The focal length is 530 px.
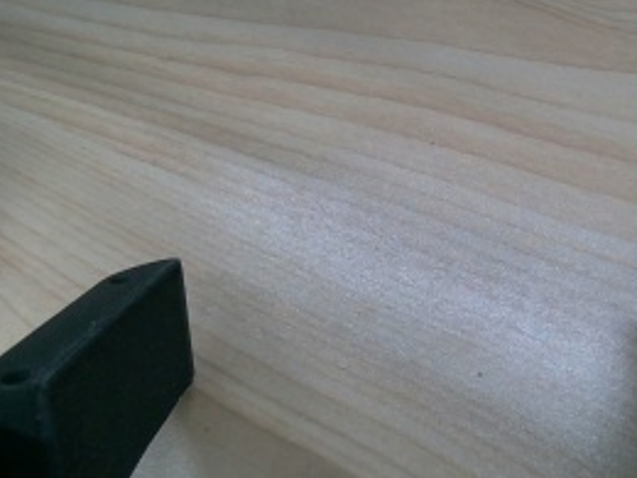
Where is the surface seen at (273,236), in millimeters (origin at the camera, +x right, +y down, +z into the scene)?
(-7, 0, 85)

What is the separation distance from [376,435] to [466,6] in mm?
85

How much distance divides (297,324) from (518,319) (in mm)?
31

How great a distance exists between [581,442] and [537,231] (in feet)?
0.102

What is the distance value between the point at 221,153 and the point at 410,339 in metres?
0.046

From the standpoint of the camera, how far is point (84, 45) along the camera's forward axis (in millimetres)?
113

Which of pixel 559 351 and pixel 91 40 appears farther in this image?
pixel 91 40

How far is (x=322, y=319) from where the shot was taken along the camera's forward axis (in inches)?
3.03

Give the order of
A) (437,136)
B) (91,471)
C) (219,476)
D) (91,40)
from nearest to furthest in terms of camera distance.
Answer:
(91,471) < (219,476) < (437,136) < (91,40)

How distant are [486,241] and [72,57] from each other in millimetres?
88

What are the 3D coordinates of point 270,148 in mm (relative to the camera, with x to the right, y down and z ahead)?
(-8, -16, 94)

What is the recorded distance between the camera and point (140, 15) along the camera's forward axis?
116mm

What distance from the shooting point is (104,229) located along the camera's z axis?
3.53 inches

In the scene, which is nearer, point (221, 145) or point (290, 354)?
point (290, 354)

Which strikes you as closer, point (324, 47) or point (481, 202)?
point (481, 202)

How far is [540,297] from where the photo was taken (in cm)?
7.4

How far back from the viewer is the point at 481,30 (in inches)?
4.01

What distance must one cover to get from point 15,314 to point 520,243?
0.076 m

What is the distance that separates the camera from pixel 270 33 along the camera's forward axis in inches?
4.27

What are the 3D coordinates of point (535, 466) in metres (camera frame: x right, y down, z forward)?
(0.027, 0.029, 0.063)

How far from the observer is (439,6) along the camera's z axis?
0.350ft

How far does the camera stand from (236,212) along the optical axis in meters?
0.088

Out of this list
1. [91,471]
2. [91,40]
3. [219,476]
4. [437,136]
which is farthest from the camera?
[91,40]
